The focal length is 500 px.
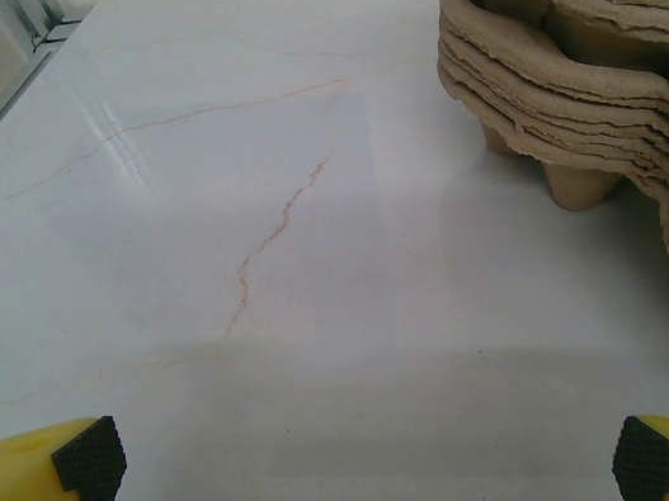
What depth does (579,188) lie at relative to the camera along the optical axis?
0.18 meters

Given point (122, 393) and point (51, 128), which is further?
point (51, 128)

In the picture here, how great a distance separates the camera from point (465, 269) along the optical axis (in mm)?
182

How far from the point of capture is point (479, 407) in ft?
0.49

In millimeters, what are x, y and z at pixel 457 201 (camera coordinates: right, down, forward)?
(51, -20, 204)

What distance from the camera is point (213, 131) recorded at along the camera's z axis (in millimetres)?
265

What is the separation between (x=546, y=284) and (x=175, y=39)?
0.29 m

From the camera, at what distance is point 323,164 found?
23.4 centimetres

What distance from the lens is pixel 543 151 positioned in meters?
0.15

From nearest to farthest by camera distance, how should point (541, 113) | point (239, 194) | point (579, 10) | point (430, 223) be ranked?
point (579, 10) → point (541, 113) → point (430, 223) → point (239, 194)

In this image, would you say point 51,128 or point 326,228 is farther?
point 51,128

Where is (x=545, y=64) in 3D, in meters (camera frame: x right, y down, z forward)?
(0.058, -0.052, 0.136)

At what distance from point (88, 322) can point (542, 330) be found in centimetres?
16.8

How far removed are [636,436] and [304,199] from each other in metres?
0.16

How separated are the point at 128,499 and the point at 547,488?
122mm

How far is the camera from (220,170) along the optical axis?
0.24 metres

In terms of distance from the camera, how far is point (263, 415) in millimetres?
160

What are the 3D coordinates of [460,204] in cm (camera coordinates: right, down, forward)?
(5.2, -1.9, 20.3)

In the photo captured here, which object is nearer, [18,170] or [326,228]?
[326,228]

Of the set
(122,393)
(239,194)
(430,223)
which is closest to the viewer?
(122,393)

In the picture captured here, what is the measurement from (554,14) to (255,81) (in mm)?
184

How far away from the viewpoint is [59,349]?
192mm
